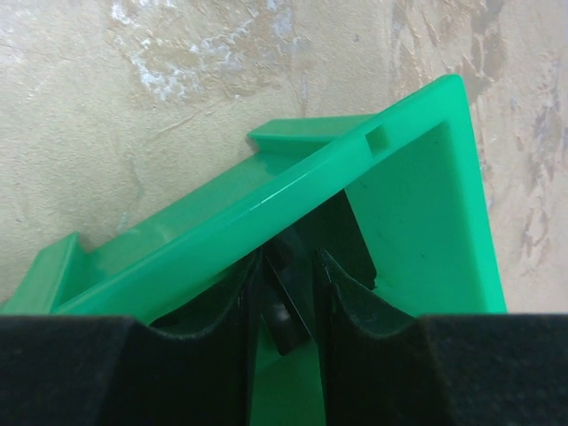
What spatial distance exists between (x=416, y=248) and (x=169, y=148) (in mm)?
111

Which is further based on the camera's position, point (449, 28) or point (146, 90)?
point (449, 28)

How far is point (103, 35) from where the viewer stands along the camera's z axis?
0.123 m

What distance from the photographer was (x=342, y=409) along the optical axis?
78mm

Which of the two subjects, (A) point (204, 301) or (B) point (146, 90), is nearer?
(A) point (204, 301)

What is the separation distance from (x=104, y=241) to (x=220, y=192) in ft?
0.169

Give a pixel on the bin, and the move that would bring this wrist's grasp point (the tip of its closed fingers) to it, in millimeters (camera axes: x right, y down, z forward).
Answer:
(416, 204), offset (49, -21, -19)

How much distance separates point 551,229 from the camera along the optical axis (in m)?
0.297

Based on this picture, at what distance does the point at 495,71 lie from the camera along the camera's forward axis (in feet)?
0.731

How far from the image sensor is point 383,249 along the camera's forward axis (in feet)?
0.566

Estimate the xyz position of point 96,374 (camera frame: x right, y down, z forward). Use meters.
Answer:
(-0.017, 0.014, 0.031)

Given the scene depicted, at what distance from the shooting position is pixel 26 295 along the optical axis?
8.7cm

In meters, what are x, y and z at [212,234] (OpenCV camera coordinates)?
(-0.016, 0.004, 0.074)

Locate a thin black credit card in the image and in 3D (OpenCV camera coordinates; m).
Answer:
(289,310), at (0.000, 0.045, 0.171)

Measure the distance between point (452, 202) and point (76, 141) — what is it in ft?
0.439

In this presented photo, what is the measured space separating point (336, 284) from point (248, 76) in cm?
9.9

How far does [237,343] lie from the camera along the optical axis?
0.259 feet

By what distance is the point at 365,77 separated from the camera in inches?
6.99

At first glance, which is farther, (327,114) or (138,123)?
(327,114)
